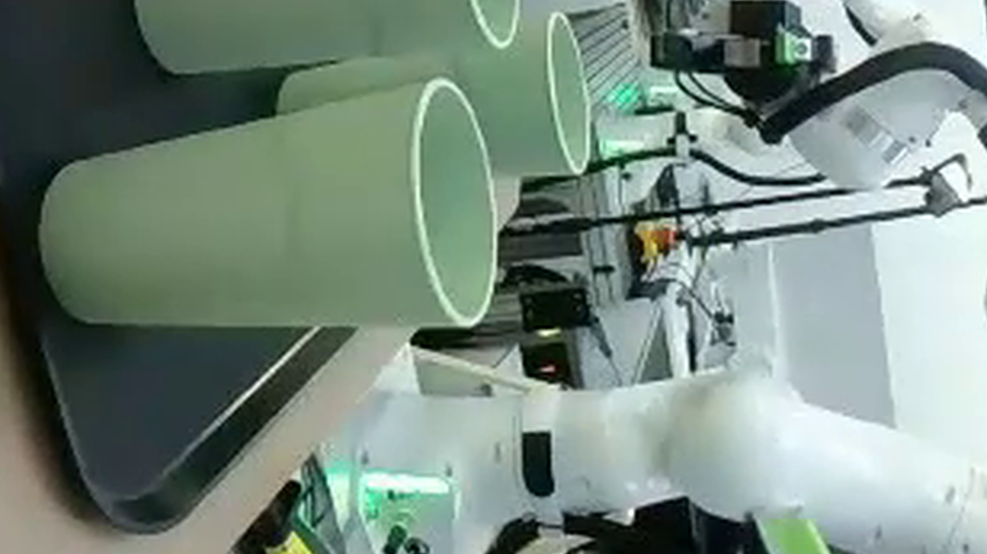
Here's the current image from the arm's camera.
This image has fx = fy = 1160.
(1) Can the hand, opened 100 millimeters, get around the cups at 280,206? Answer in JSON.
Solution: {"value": true}
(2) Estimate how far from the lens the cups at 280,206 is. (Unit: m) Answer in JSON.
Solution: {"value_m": 0.374}
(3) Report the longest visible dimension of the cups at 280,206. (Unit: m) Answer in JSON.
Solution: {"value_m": 0.168}
